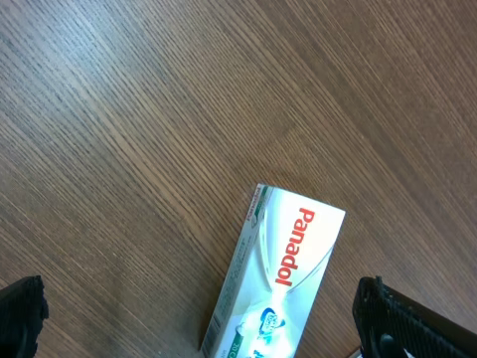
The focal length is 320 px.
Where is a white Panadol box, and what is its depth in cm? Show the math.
Position in the image: (292, 223)
Edges: (229, 267), (314, 297)
Size in pixels = sqrt((314 - 229)**2 + (297 - 267)**2) = 90 px
Real size ~ 5.4 cm
Distance = focal length * real size / size in pixels = 320 * 5.4 / 90 = 19.2 cm
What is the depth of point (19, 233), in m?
0.18
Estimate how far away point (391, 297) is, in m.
0.08
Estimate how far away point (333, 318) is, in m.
0.23
